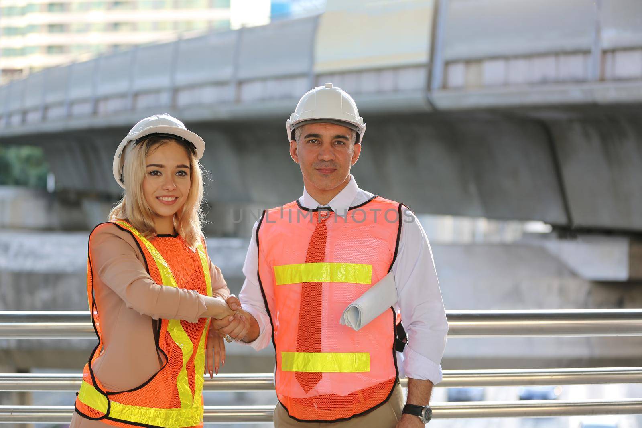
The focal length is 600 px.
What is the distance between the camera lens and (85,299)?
10281 millimetres

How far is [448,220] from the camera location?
45.0 meters

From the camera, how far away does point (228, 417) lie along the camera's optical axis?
300cm

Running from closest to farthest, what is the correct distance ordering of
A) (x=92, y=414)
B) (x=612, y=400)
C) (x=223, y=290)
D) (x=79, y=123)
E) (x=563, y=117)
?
(x=92, y=414)
(x=223, y=290)
(x=612, y=400)
(x=563, y=117)
(x=79, y=123)

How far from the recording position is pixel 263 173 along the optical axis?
11578 millimetres

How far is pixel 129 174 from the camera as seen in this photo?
223 centimetres

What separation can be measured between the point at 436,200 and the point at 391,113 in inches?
76.4

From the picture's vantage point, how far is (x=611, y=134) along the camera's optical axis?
7184 mm

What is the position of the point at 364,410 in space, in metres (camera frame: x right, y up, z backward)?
(0.16, -0.75, -2.27)

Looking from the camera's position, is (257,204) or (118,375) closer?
(118,375)

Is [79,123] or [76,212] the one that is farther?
[76,212]

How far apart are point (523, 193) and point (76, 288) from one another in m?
7.45

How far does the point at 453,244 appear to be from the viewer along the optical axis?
31.3ft

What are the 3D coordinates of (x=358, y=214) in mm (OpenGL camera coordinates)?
(148, 0, -2389)

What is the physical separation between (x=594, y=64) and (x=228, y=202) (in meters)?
8.53

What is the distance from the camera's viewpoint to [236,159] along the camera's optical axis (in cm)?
1200

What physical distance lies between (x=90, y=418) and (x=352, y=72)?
269 inches

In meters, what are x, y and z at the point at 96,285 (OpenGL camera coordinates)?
(-0.80, -0.25, -2.13)

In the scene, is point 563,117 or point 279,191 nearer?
point 563,117

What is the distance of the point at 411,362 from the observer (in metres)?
2.25

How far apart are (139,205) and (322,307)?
2.59 ft

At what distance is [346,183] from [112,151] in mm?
15065

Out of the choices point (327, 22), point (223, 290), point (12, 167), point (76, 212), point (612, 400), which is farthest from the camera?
point (12, 167)
